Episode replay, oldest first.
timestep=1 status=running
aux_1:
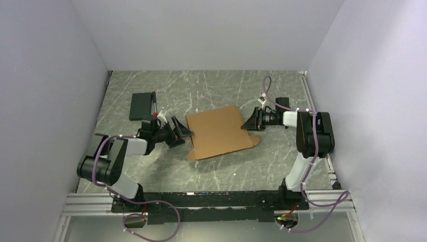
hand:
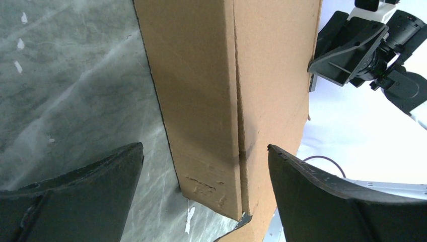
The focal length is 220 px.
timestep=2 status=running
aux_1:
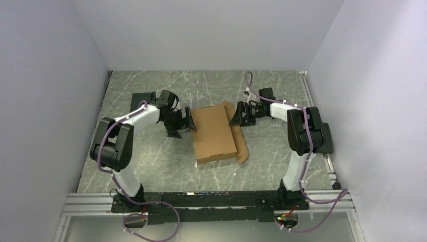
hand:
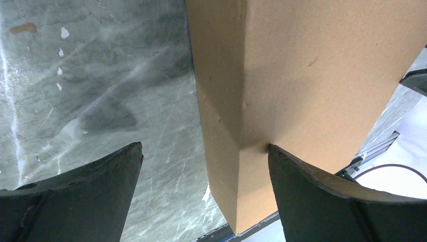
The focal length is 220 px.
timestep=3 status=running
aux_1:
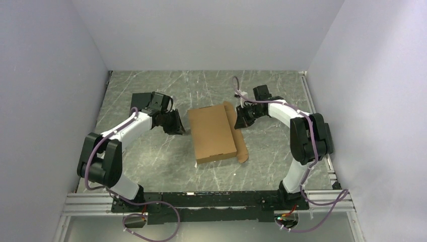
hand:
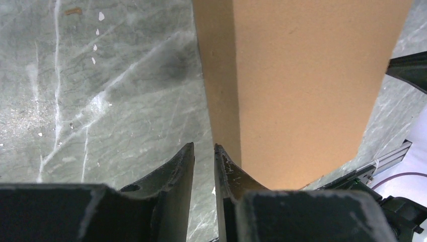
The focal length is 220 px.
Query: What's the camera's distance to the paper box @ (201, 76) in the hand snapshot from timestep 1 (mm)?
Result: The camera is 122 mm from the paper box @ (201, 76) in the hand snapshot from timestep 1.
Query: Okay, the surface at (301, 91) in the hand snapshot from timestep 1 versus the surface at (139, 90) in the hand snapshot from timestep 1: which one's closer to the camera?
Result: the surface at (139, 90) in the hand snapshot from timestep 1
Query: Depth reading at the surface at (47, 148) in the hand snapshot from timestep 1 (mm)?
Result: The surface at (47, 148) in the hand snapshot from timestep 1 sits about 103 mm away.
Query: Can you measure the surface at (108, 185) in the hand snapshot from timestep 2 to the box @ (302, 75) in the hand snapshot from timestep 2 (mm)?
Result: Straight line: 114 mm.
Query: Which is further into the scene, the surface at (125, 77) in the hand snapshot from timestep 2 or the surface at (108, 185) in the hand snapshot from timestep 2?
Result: Farther: the surface at (125, 77) in the hand snapshot from timestep 2
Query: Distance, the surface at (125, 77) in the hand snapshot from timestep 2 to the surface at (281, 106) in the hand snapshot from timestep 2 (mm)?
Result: I'd say 96 mm.
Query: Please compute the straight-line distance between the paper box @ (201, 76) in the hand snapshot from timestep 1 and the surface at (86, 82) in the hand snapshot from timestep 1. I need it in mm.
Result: Estimated: 61 mm.
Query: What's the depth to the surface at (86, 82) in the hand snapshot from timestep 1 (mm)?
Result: About 113 mm from the camera.
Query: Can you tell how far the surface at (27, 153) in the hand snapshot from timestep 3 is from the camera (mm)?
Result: About 159 mm from the camera.
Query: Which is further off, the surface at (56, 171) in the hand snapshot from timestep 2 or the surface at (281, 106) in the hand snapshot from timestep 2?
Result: It would be the surface at (56, 171) in the hand snapshot from timestep 2.
